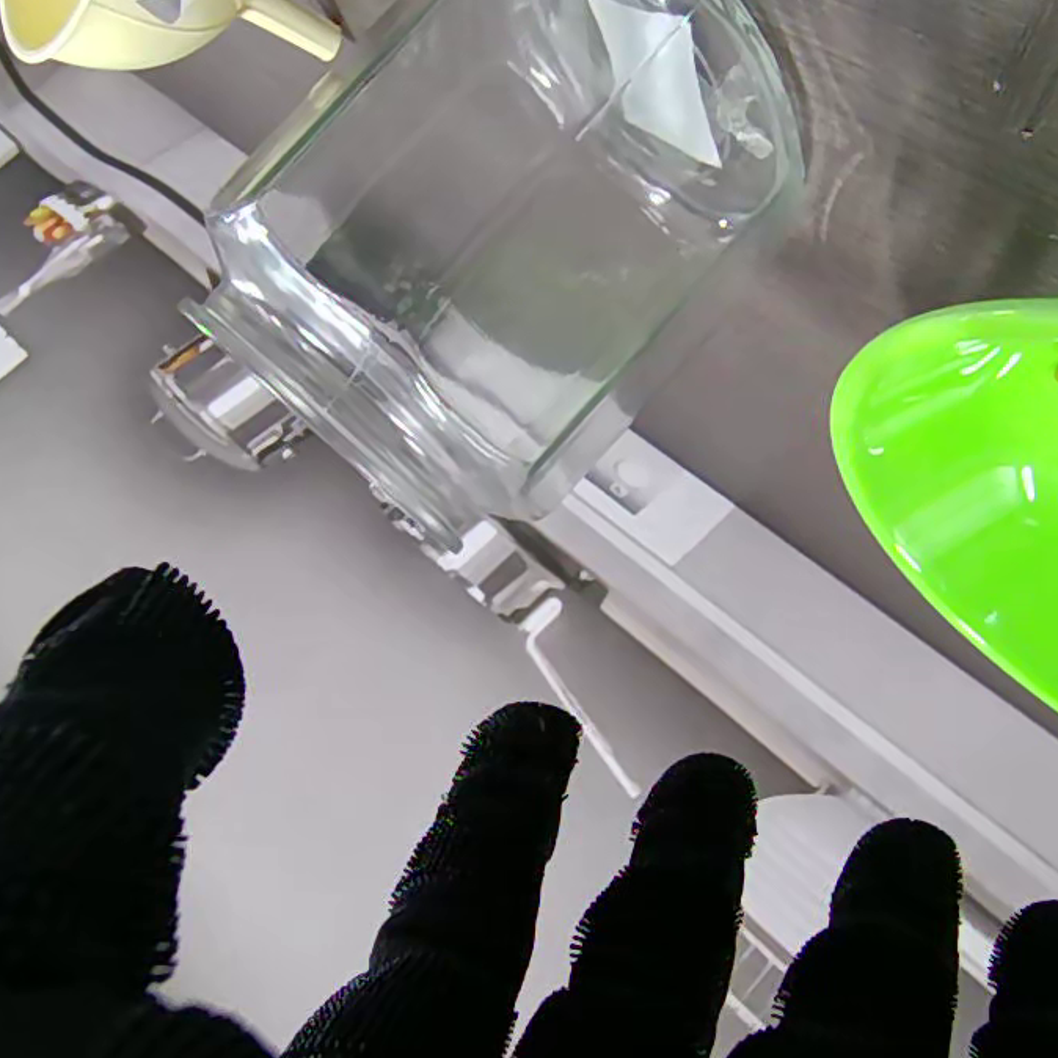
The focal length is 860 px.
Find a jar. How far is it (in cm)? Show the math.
Position in the image: (504, 256)
Edge pixels: (354, 63), (657, 338)
Size in pixels = √((657 - 354)² + (338 - 63)²) = 409 px
True size ≈ 9.3 cm
Distance = focal length · true size / size in pixels = 860 · 9.3 / 409 = 19.6 cm
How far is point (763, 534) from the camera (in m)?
0.519
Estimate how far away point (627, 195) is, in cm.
21.8
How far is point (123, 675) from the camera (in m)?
0.072
